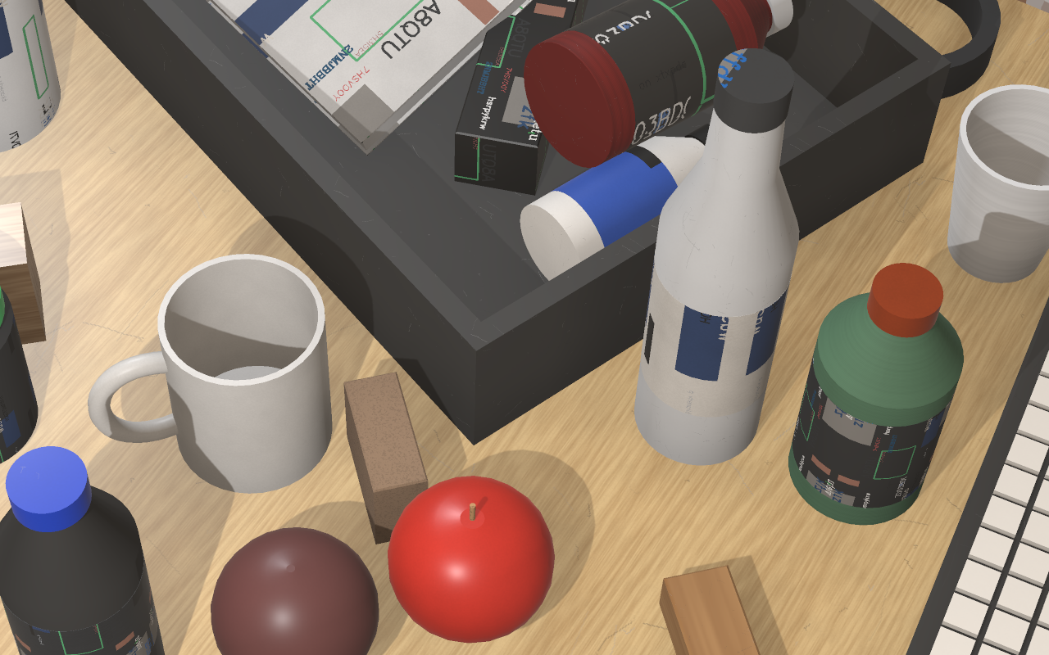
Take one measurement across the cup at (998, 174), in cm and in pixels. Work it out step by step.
Physical size ≈ 10.0 cm
Endpoints: (998, 87), (998, 282)
Apparent size = 282 - 87 = 195 px
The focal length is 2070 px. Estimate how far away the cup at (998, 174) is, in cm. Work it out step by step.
Distance from the camera = focal length * physical size / apparent size = 2070 * 10.0 / 195 = 106.2 cm
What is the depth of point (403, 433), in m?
0.93
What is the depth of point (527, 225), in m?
1.02
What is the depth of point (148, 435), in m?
0.95
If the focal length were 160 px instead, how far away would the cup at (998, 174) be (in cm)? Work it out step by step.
Distance from the camera = focal length * physical size / apparent size = 160 * 10.0 / 195 = 8.2 cm
